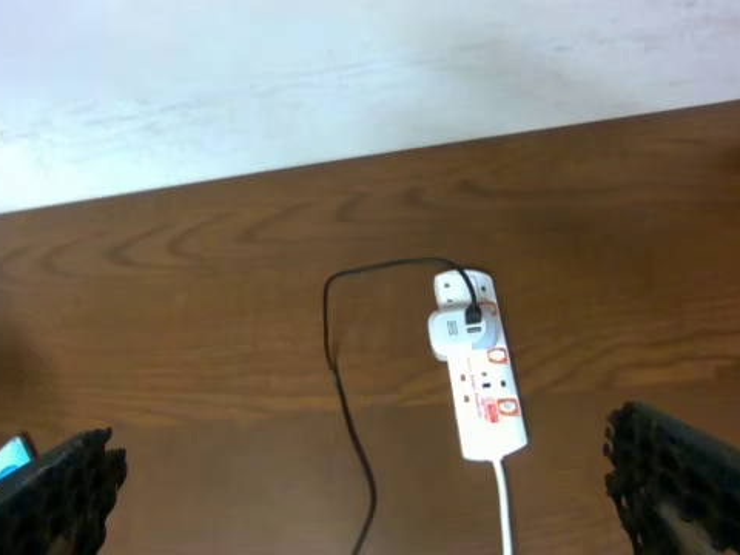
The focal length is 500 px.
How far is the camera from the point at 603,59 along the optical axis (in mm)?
587

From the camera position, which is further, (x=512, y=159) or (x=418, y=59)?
(x=512, y=159)

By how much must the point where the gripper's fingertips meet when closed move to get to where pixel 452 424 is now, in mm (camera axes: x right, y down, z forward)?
(92, 122, 443)

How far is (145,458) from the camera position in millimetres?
567

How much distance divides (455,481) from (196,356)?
33.8 cm

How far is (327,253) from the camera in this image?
2.138 feet

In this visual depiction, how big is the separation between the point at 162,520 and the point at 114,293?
1.010 feet

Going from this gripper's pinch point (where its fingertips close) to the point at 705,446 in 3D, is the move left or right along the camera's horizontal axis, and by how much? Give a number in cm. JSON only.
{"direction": "right", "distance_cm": 5.5}

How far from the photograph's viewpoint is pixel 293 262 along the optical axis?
65.3 cm

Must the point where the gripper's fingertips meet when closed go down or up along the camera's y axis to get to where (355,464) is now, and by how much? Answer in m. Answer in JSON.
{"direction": "down", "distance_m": 0.165}

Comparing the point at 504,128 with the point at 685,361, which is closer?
the point at 685,361

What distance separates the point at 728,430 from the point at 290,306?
0.48 meters

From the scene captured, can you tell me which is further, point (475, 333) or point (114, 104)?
point (114, 104)

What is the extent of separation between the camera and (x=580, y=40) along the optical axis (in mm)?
563

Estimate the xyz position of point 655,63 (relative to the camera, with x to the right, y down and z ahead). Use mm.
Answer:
(334, -250, 597)

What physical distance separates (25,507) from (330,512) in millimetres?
498

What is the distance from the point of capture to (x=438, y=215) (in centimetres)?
65.4

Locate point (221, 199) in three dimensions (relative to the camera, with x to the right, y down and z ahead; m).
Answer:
(-0.217, -0.114, 0.718)

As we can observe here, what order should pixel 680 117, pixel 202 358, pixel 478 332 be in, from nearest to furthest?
pixel 478 332, pixel 202 358, pixel 680 117

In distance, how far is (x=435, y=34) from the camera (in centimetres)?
54.3

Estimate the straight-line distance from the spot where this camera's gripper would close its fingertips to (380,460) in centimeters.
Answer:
46.5

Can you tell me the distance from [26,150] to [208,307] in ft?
1.08

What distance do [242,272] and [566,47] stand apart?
47.2 cm

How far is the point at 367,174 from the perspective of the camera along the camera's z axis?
0.70m

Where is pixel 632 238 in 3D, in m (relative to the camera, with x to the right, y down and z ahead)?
(0.308, -0.046, 0.601)

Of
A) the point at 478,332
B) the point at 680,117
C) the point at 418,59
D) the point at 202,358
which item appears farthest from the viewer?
the point at 680,117

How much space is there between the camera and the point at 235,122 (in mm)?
633
